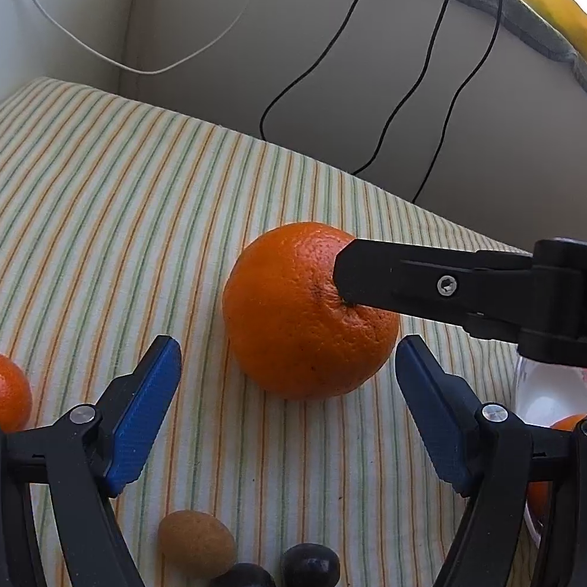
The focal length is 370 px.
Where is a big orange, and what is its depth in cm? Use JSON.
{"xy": [300, 341], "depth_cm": 11.8}
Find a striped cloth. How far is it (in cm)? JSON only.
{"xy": [86, 223], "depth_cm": 15.8}
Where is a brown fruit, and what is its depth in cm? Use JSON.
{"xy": [194, 542], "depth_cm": 8.4}
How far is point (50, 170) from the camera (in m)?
0.165
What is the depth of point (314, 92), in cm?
35.6
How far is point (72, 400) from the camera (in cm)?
11.2
